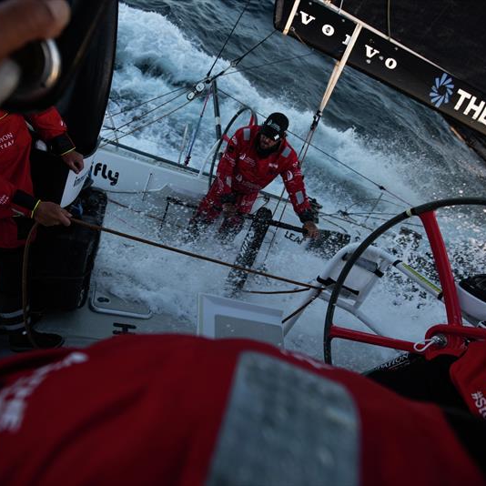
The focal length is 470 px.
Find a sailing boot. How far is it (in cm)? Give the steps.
Location: (38, 339)
Endpoints: (9, 341), (64, 339)
Size in the image = sqrt((64 - 9)^2 + (341 - 339)^2) = 55 px
Physical size ≈ 33.1 cm
Depth = focal length * physical size / size in the image = 470 * 33.1 / 55 = 282.9 cm
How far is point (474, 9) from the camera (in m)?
4.037
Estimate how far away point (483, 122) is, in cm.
414.0
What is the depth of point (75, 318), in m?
3.172
